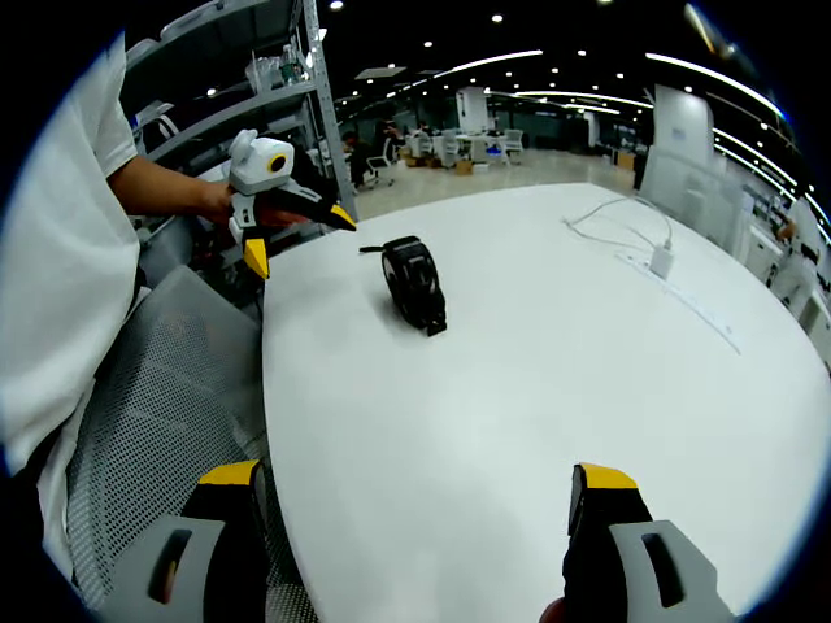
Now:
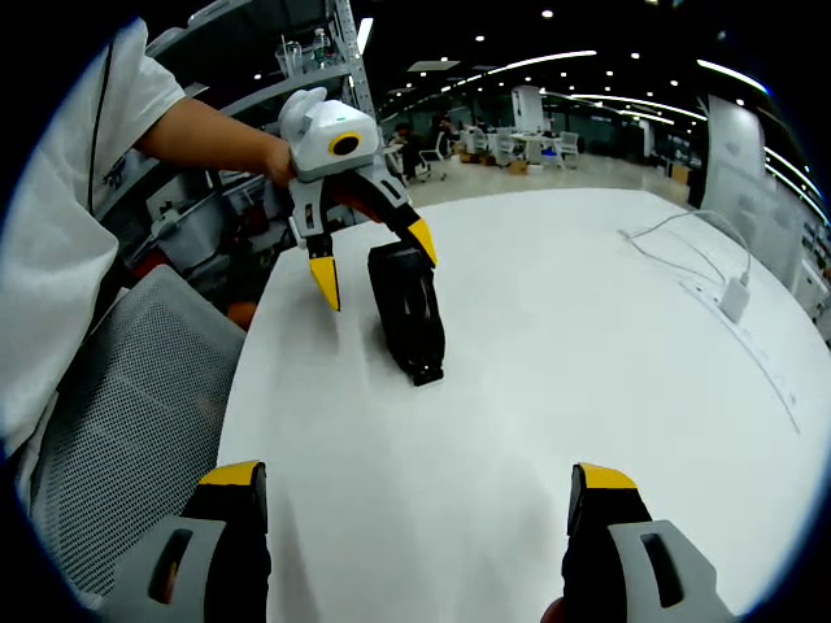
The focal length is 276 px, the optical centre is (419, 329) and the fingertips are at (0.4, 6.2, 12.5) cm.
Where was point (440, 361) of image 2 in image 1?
[444, 317]
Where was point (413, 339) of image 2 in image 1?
[422, 304]
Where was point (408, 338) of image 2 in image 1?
[418, 303]
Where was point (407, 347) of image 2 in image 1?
[418, 310]
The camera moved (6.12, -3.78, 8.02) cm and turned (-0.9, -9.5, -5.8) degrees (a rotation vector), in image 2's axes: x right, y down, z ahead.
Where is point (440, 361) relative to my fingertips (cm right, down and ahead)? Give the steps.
In image 1: (444, 317)
Lens distortion: small
Corrected for the turn = (444, 317) rotated by (0.9, 9.5, 5.8) degrees = (493, 317)
Disparity in x = 493 - 440 = 53 px
Pixels from centre = 493 - 419 = 74 px
Depth = (focal length × move right - pixels from centre × move ahead) / disparity = (276 × 6.12 - 74 × 8.02) / 53 = (1689.12 - 593.48) / 53 = 1095.64 / 53 = 20.7 cm
Right of the camera = (x - centre x) × depth / focal length = (440 - 419) × 20.7 / 276 = 1.6 cm
Down from the camera = (y - centre y) × depth / focal length = (361 - 329) × 20.7 / 276 = 2.4 cm
From the fingertips = (right, down, depth) - fingertips = (1.6, 2.4, 20.7) - (0.4, 6.2, 12.5) = (1.2, -3.8, 8.2) cm
If I closed now, would that point be between the fingertips? no
